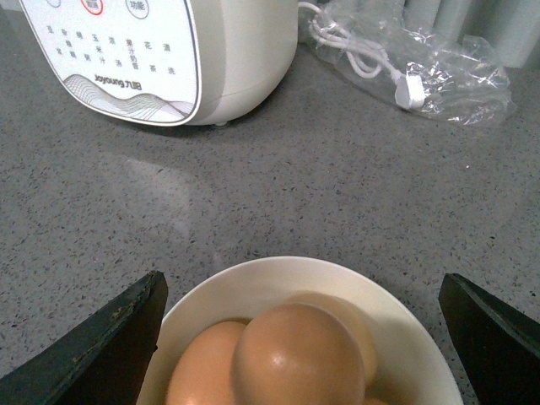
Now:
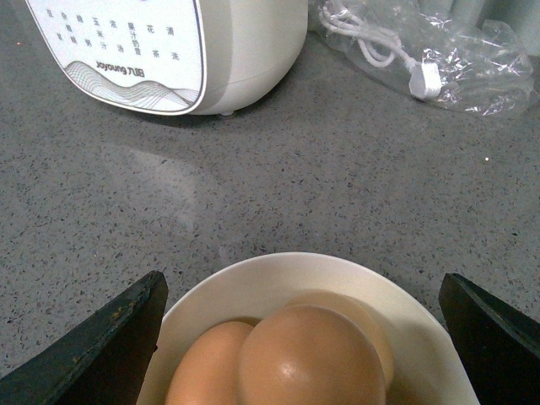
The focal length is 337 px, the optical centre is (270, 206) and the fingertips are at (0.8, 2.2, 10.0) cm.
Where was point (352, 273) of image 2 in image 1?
[339, 275]
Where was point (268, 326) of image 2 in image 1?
[260, 321]
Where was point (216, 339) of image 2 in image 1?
[212, 338]
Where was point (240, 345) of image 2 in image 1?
[234, 341]
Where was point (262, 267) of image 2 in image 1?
[255, 271]
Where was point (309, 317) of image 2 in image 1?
[297, 313]
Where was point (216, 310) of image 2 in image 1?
[211, 311]
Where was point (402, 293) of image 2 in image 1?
[385, 293]
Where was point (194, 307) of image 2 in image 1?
[191, 310]
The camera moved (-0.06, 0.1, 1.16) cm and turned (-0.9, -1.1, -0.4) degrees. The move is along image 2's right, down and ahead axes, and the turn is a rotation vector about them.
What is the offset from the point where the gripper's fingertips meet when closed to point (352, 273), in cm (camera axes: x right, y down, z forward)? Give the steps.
In image 1: (339, 275)
Lens distortion: small
With the camera's turn undone = (339, 275) rotated by (0.9, 1.1, 0.4) degrees = (345, 270)
Parallax in x = 345 - 352 = -7 px, too small to triangulate
Depth by eye ≈ 13.8 cm
Right of the camera = (x - centre x) · depth / focal length = (352 - 270) · 13.8 / 337 = 3.4 cm
Down from the camera = (y - centre y) · depth / focal length = (273 - 206) · 13.8 / 337 = 2.7 cm
Offset = (right, down, depth) - fingertips = (3.4, 2.7, 13.8) - (0.8, 2.2, 10.0) = (2.6, 0.5, 3.8) cm
Between the fingers? no
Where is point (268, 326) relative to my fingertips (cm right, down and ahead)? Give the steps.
In image 1: (260, 321)
Lens distortion: small
With the camera's turn undone = (260, 321) rotated by (0.9, 1.1, 0.4) degrees = (266, 315)
Parallax in y = 315 - 326 = -11 px
Pixels from centre = 315 - 206 = 109 px
Depth = (focal length · move down - pixels from centre · move ahead) / parallax = (337 · 0.1 - 109 · 1.16) / (-11) = (33.7 - 126.44) / (-11) = -92.74 / (-11) = 8.4 cm
Right of the camera = (x - centre x) · depth / focal length = (268 - 270) · 8.4 / 337 = 0.0 cm
Down from the camera = (y - centre y) · depth / focal length = (326 - 206) · 8.4 / 337 = 3.0 cm
Offset = (right, down, depth) - fingertips = (0.0, 3.0, 8.4) - (0.8, 2.2, 10.0) = (-0.8, 0.8, -1.6) cm
Between the fingers? yes
